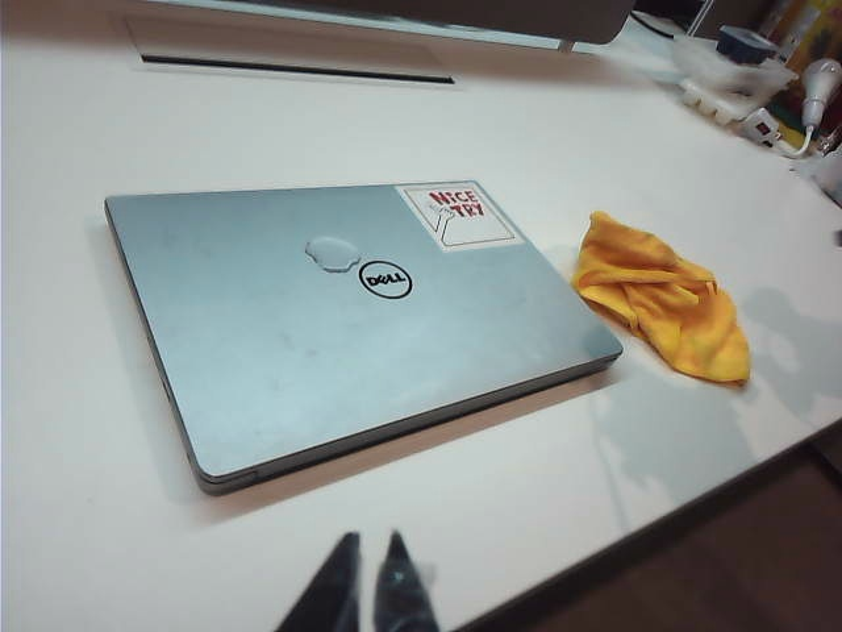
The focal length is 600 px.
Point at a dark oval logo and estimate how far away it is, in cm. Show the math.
Location: (386, 278)
Edges: (359, 274), (411, 285)
Size in pixels = sqrt((411 - 359)**2 + (285 - 274)**2) = 53 px
Actual size ~ 4.0 cm
Distance = focal length * actual size / size in pixels = 600 * 4.0 / 53 = 45.3 cm
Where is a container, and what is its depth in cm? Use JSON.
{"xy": [738, 73], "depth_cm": 97.1}
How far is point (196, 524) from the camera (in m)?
0.297
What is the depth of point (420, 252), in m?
0.473
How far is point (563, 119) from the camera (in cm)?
81.2
